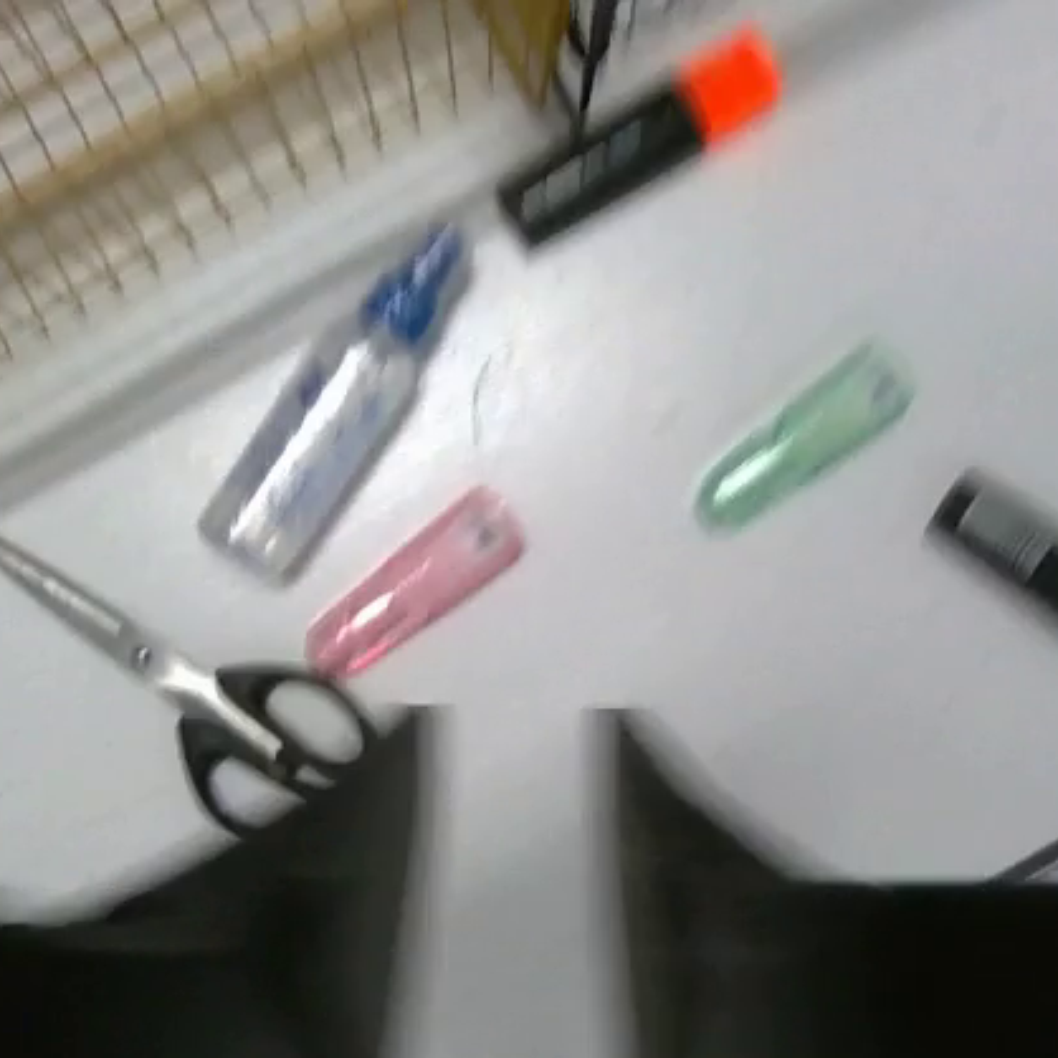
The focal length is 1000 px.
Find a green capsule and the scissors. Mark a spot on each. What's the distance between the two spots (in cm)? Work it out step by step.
Green capsule: pixel (864, 391), depth: about 34.5 cm
Scissors: pixel (229, 722), depth: about 34.5 cm
Difference in the image plane: about 24.9 cm
Depth difference = 34.5 - 34.5 = 0.0 cm
Straight-line distance = sqrt(difference in the image plane^2 + depth difference^2) = sqrt(24.9^2 + 0.0^2) = 24.9 cm
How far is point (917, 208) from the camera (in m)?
0.357
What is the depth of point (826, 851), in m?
0.363
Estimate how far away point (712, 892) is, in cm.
7.9
